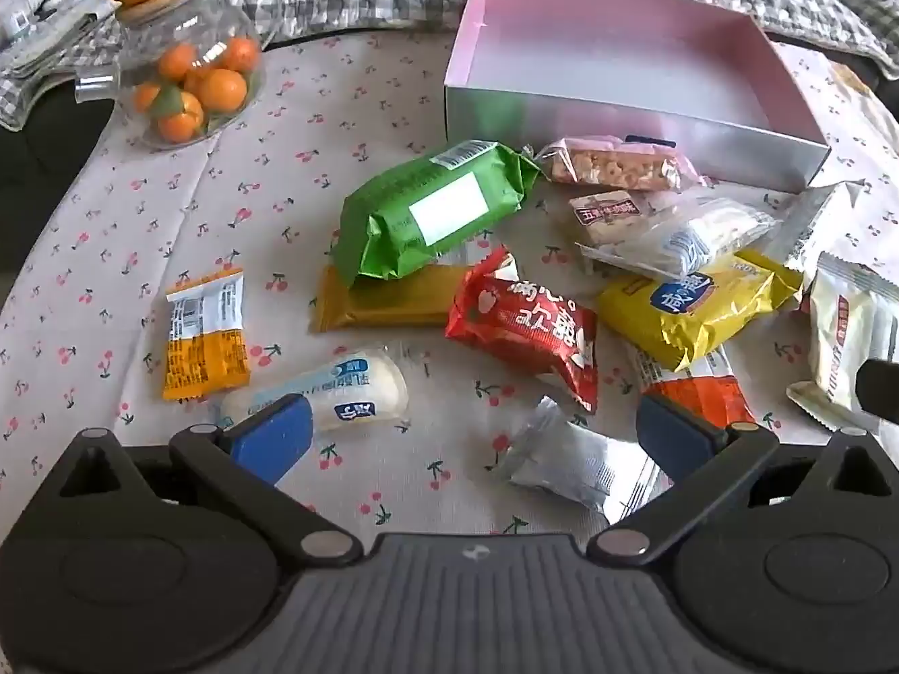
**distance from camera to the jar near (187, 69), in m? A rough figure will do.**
Close to 0.33 m.

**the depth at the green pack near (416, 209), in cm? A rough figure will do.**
It's roughly 23 cm from the lens.

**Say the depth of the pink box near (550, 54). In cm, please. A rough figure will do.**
38 cm.

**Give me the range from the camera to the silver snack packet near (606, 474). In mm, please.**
Estimated at 169 mm.

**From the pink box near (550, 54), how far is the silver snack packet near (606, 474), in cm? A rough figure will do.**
Around 33 cm.

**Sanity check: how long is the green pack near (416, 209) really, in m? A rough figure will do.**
It's 0.11 m long.

